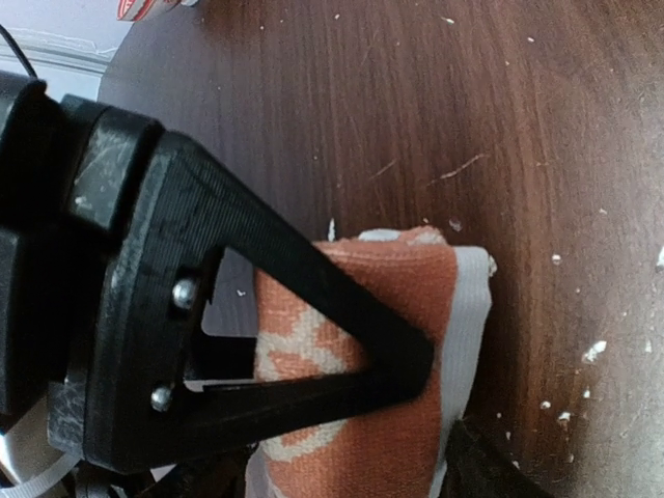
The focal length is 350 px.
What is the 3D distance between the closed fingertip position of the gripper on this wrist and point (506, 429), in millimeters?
53

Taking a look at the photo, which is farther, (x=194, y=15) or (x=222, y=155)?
(x=194, y=15)

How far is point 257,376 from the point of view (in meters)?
0.085

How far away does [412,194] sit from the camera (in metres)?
0.117

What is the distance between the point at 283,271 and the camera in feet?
0.205

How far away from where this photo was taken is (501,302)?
0.322ft

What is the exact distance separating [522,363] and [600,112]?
79 millimetres

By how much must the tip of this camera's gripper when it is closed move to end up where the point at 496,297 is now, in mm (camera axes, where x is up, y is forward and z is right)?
(41, 6, 46)

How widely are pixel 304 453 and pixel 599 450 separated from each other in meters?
0.089

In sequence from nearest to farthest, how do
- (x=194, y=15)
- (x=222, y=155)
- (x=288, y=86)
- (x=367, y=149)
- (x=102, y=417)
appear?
1. (x=102, y=417)
2. (x=367, y=149)
3. (x=288, y=86)
4. (x=222, y=155)
5. (x=194, y=15)

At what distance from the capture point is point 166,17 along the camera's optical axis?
0.908ft

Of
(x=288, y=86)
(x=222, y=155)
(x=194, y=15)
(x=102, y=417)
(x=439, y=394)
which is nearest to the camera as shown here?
(x=102, y=417)

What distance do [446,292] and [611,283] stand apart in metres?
0.049

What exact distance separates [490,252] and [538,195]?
2.3 cm

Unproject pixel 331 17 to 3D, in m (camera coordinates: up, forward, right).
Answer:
(0.114, 0.138, -0.004)

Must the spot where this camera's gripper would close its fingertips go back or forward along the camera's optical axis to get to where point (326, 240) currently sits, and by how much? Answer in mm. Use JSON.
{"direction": "forward", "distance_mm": 48}

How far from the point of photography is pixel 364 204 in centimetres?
12.9

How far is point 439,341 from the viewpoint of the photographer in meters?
0.089

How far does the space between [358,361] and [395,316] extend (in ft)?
0.045

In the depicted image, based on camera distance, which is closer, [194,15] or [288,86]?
[288,86]

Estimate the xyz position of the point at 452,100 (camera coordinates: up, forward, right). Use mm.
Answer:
(54, 105, 38)

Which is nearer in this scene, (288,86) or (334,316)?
(334,316)

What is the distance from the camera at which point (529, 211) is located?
0.092 metres

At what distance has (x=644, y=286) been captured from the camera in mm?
71

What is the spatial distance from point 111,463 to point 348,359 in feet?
0.182

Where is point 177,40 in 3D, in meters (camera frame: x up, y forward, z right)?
(0.196, 0.248, -0.146)

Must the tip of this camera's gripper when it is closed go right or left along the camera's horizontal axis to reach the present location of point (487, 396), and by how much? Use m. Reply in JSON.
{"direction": "right", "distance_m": 0.046}
